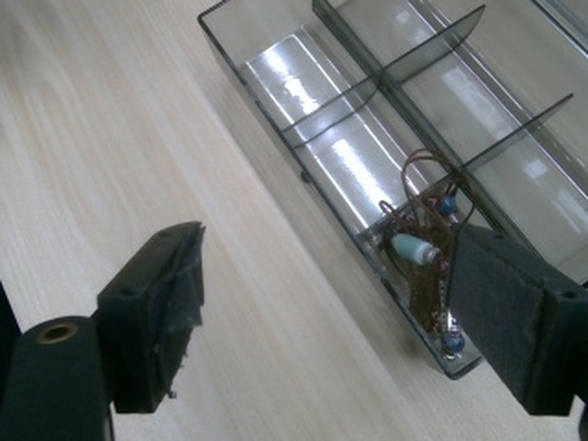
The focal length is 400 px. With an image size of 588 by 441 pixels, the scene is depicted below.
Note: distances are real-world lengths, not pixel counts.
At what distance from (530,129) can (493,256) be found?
0.142 metres

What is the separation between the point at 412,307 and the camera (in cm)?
17.7

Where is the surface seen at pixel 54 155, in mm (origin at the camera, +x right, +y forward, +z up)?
(-135, 221, 37)

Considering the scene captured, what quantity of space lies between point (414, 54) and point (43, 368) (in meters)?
0.197

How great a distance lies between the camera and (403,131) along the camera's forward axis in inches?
8.09

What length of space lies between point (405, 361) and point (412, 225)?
63 millimetres

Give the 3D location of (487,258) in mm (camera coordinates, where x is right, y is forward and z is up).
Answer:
(41, 85, -8)

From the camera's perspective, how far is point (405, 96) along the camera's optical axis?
0.209 m

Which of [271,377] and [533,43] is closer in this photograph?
[271,377]

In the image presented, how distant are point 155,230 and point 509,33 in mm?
214

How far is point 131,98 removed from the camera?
225 mm

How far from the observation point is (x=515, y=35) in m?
0.213

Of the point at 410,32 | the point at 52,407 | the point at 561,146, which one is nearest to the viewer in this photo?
the point at 52,407

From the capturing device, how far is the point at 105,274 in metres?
0.202

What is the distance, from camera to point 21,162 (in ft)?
0.727

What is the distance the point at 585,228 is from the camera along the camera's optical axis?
18.7 centimetres

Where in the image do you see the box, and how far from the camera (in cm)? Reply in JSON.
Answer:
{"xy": [304, 83], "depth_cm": 21.7}

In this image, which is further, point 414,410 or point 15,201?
point 15,201
